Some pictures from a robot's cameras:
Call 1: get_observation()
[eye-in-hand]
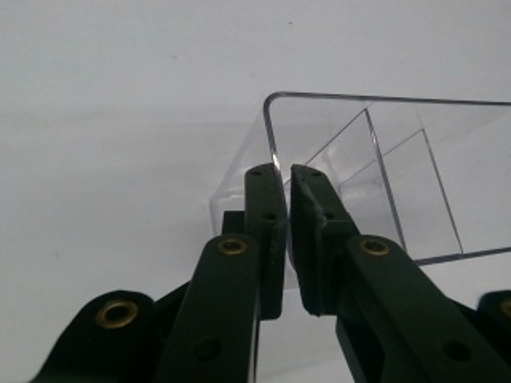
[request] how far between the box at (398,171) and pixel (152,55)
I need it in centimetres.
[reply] 18.5 centimetres
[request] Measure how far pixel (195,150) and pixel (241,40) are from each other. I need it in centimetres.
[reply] 9.5 centimetres
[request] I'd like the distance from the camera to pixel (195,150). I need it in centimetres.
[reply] 20.9 centimetres
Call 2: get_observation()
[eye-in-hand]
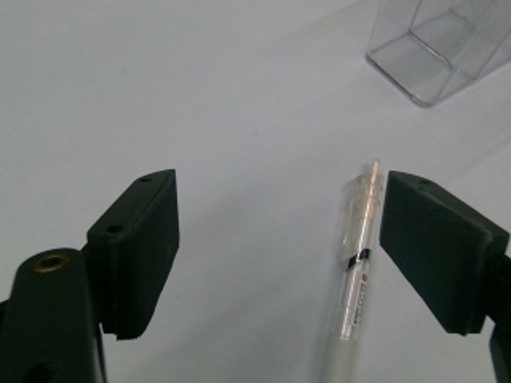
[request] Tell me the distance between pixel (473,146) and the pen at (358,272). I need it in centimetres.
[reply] 10.7 centimetres
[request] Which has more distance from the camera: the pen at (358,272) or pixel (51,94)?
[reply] pixel (51,94)
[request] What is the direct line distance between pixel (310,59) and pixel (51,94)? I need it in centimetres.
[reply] 17.4 centimetres
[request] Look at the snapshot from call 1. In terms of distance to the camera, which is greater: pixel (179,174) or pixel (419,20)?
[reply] pixel (419,20)
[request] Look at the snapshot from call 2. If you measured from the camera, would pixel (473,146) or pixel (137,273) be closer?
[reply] pixel (137,273)
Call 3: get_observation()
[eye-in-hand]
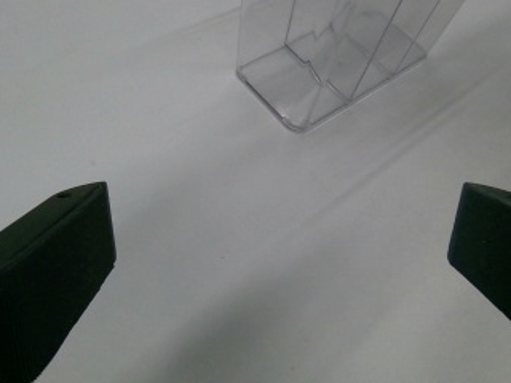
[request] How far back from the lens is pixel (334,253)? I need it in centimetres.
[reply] 16.1 centimetres
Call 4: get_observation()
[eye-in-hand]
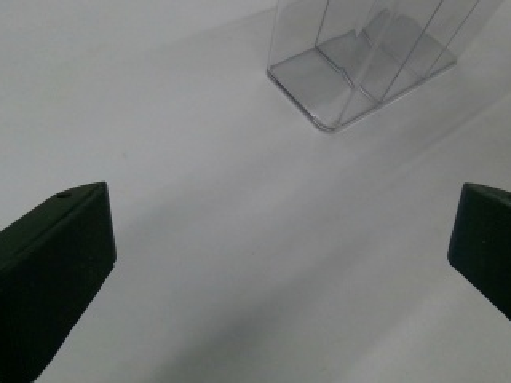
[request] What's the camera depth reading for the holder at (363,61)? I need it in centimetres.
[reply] 16.0 centimetres
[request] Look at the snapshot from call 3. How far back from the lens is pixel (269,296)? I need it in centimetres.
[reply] 14.9 centimetres
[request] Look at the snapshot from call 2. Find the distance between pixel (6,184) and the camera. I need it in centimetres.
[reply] 19.7 centimetres
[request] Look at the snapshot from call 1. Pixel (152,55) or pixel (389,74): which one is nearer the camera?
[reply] pixel (152,55)
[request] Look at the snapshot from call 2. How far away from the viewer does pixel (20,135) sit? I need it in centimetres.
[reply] 21.3 centimetres
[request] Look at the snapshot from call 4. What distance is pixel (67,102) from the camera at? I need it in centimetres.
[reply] 18.2 centimetres
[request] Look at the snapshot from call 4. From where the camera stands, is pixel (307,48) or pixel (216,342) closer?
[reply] pixel (216,342)
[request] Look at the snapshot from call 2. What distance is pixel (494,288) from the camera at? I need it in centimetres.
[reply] 7.3 centimetres
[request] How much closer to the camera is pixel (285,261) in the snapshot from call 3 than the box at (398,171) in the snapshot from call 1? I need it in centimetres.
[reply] 8.9 centimetres
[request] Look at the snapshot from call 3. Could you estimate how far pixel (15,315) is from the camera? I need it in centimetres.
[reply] 5.8 centimetres
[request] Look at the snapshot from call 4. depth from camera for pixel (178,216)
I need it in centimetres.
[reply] 15.8 centimetres
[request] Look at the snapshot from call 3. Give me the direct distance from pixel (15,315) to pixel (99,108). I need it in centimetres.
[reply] 14.9 centimetres
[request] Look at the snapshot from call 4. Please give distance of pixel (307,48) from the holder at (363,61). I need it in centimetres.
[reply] 6.9 centimetres
